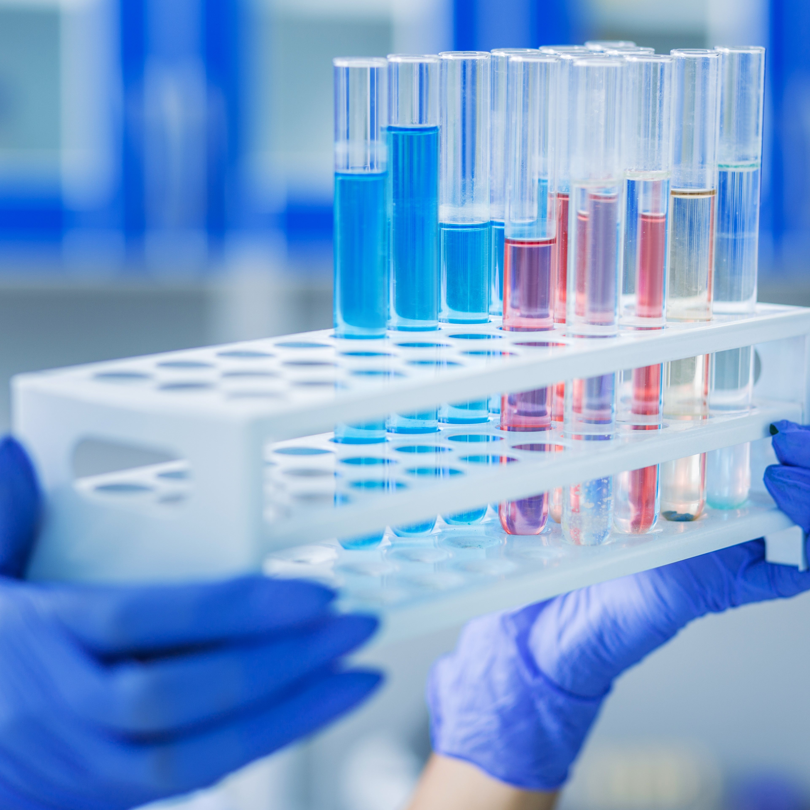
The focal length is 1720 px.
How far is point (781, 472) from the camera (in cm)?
58.4
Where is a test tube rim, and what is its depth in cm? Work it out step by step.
Pixel: (359, 61)
Edges: (332, 61), (387, 61)
Span in the image = 387 - 332 = 55 px
Physical span: about 1.7 cm
Distance = focal length * physical span / span in the image = 1720 * 1.7 / 55 = 53.2 cm
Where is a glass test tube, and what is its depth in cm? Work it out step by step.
Pixel: (594, 276)
Edges: (586, 543), (598, 61)
Span in the image = sqrt((598 - 586)^2 + (543 - 61)^2) = 482 px
Physical span: about 15.2 cm
Distance = focal length * physical span / span in the image = 1720 * 15.2 / 482 = 54.2 cm
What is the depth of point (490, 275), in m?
0.577
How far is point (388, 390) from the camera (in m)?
0.478
